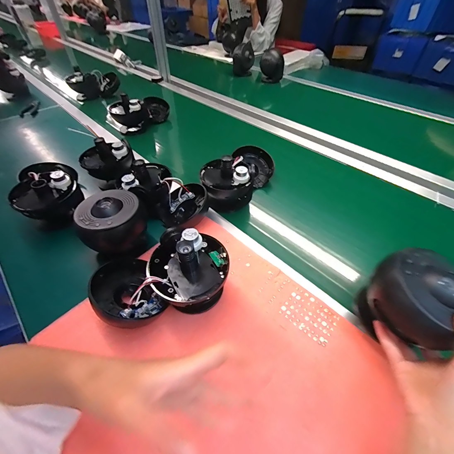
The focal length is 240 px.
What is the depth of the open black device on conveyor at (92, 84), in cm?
99.5
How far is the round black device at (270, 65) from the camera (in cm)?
113.1
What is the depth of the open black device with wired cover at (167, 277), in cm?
35.8
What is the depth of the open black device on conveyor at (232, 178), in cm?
57.1
